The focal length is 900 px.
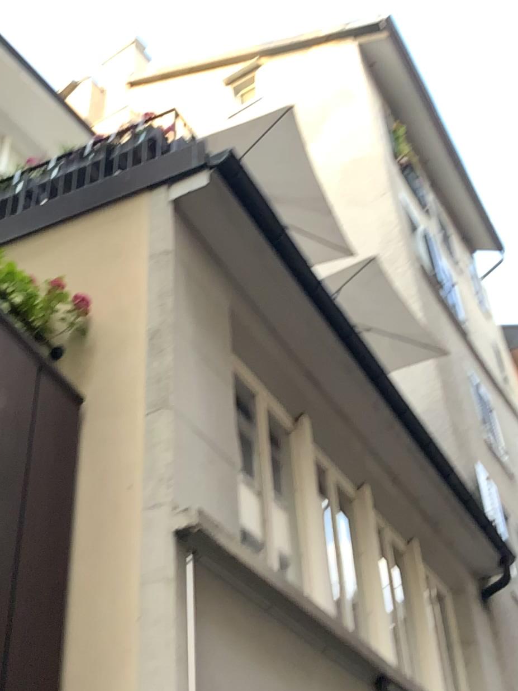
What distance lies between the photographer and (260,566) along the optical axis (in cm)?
464

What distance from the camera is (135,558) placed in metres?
3.98

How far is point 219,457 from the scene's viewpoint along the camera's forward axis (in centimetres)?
484

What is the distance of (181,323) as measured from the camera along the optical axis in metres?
4.85

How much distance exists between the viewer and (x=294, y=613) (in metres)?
4.91

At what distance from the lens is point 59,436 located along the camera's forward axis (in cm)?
438

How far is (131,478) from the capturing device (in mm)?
4248

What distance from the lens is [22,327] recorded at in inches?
182

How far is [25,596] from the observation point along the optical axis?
374 centimetres
